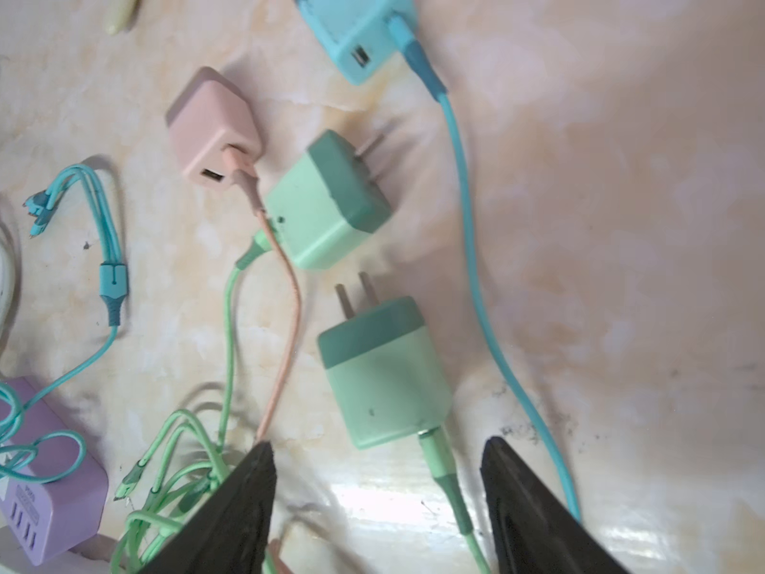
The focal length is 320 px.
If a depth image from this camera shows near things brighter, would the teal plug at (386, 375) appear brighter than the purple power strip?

Yes.

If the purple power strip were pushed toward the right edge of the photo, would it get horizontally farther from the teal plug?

No.

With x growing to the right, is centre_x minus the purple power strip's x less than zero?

No.

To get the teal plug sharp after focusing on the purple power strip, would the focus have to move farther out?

No.

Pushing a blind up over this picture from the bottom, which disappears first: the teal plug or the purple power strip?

The purple power strip.

